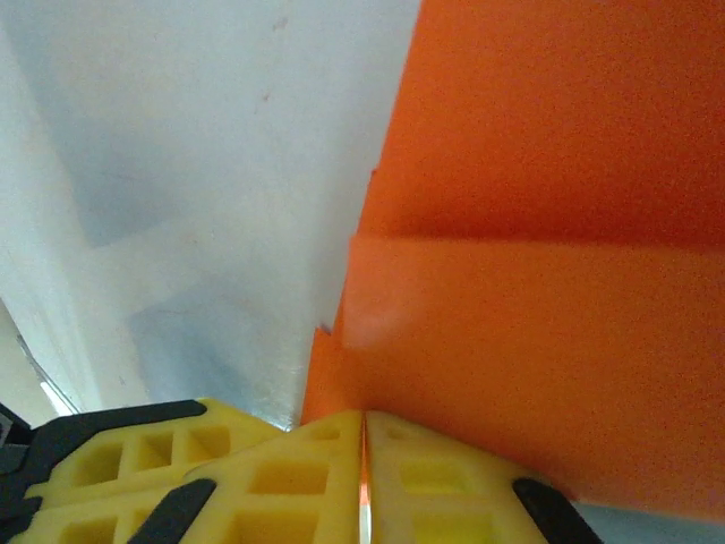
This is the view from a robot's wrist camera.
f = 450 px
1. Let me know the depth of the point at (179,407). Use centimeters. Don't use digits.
Twelve centimetres
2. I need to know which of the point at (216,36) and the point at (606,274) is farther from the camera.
The point at (216,36)
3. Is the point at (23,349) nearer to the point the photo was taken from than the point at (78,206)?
No
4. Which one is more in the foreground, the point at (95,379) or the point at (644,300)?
The point at (644,300)
